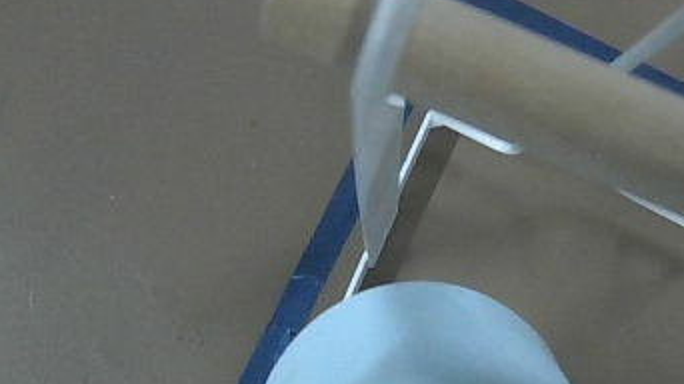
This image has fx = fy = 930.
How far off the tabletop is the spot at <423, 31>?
174 mm

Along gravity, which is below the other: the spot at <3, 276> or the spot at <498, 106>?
The spot at <3, 276>

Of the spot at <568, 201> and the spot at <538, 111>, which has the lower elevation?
The spot at <568, 201>

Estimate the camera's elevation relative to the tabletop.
281 mm

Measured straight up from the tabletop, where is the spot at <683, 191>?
169 mm

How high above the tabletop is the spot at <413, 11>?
175 mm

